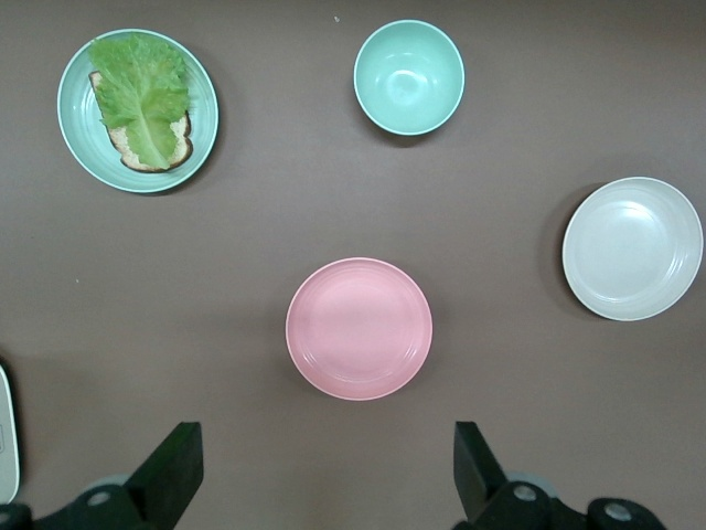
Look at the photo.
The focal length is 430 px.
Would a 1000 millimetres advance of the TCP along its approach vector fall short of the pink plate at (360, 327)?
=> No
Is the gripper currently to the right of the pink plate at (360, 327), so that it must move left?
=> No
